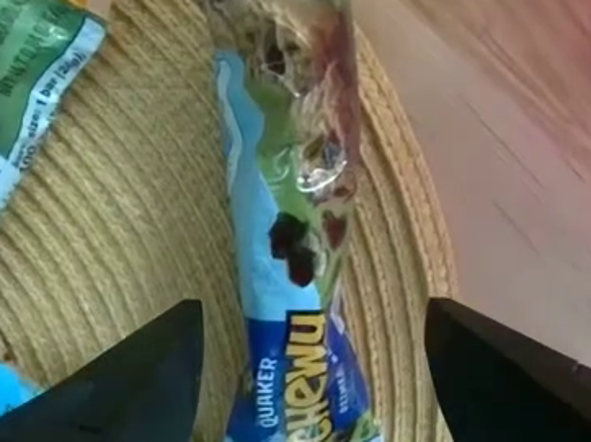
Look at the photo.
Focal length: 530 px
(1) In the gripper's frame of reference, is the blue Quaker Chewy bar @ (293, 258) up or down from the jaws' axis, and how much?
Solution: Up: 1.1cm
